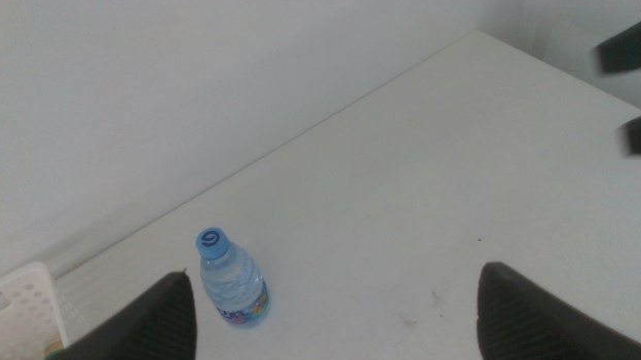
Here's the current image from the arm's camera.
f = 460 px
(1) Find the depth of the bottle located at <231, 292>. Give it in millimeters.
Solution: 520 millimetres
(2) Please tell me the depth of the point at <533, 320> as seen from the camera. Give it in millimeters.
Solution: 90 millimetres
(3) How far from the camera would you say the point at <556, 137> is, in millimeters?
Solution: 707 millimetres
(4) Tell me if the point at <611, 134> is farther away than the point at <328, 308>. (yes/no)
Solution: yes
(5) how far between the point at <411, 213> and the bottle located at <231, 292>
Give it in millimeters.
Solution: 280 millimetres
(6) Find the distance between the point at <411, 213> and the camera. Give it in millimeters.
Solution: 662 millimetres
(7) Say how far the point at <533, 320> is from the point at <611, 134>. Give it in millimeters.
Solution: 728 millimetres
